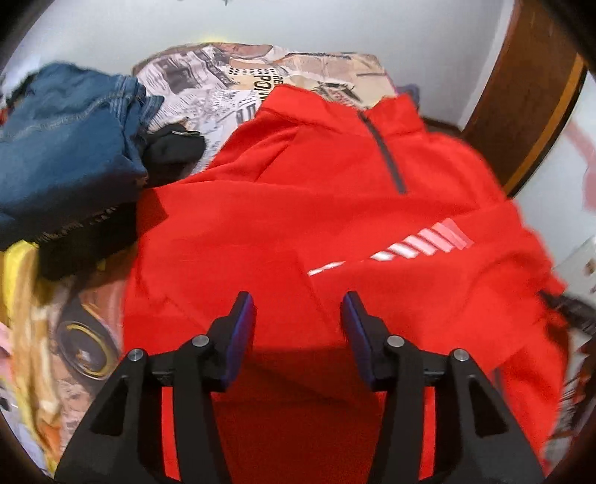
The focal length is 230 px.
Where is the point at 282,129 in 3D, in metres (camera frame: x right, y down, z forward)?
(-0.018, -0.126, 0.237)

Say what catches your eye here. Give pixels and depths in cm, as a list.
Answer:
- black garment (171,149): 23.5 cm
- big red zip-neck pullover (335,209): 19.3 cm

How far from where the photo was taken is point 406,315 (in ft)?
0.403

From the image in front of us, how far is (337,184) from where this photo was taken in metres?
0.209

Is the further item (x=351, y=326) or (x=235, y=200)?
(x=235, y=200)

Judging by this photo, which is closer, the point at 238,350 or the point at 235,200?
the point at 238,350

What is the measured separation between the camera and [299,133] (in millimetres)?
235

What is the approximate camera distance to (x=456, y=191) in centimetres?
20.5

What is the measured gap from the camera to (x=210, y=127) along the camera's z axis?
29.5cm

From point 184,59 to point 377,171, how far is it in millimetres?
541

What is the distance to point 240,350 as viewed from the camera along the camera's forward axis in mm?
86

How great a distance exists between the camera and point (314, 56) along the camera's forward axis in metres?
0.480

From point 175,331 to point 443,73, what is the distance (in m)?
2.124

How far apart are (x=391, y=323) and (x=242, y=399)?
0.099 metres

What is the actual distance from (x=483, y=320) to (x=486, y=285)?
3.1cm

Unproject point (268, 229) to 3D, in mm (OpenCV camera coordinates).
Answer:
(-25, -9, 183)

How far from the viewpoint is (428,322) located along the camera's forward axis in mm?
118

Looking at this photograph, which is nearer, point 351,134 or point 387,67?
point 351,134
